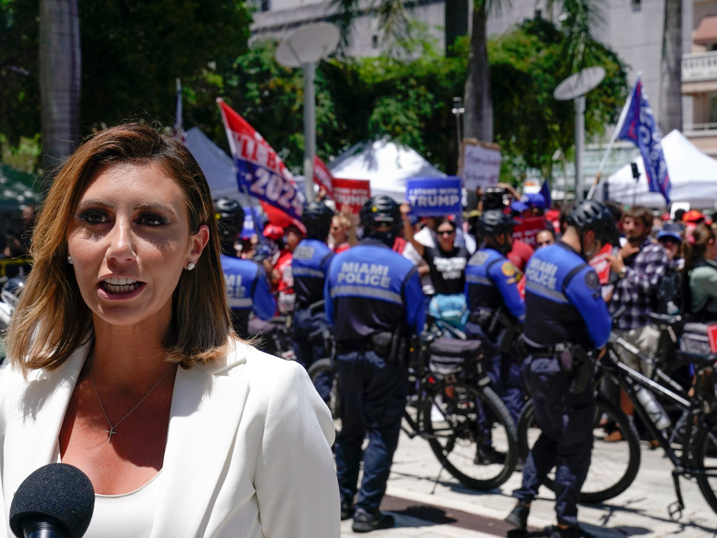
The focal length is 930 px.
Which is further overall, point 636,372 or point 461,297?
point 461,297

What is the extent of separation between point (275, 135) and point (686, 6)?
2966cm

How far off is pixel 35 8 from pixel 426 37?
14967 mm

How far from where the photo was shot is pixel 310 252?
326 inches

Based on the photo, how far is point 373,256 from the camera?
629 cm

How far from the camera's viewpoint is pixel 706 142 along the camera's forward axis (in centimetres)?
4336

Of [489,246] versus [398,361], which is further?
[489,246]

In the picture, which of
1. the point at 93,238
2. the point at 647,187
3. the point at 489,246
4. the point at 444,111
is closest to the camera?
the point at 93,238

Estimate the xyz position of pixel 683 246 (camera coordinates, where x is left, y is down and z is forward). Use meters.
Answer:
(-2.93, -0.20, 8.44)

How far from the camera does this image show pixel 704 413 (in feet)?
20.0

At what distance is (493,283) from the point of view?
8003 millimetres

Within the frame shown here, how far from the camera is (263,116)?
21775 mm

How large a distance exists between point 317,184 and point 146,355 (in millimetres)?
10571

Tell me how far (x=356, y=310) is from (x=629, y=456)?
2128 millimetres

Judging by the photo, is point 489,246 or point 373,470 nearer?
point 373,470

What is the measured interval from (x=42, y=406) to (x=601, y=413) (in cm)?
563

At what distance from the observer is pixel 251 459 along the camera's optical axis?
183 cm

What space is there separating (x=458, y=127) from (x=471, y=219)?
554 centimetres

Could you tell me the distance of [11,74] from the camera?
18.7m

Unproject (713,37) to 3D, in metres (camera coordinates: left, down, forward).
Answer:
(-15.95, -10.37, 41.98)

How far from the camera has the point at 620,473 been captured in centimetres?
662

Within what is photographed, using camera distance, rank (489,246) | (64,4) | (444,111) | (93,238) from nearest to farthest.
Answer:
(93,238) → (489,246) → (64,4) → (444,111)

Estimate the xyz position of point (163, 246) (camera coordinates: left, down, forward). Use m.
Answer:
(0.41, -0.05, 1.94)
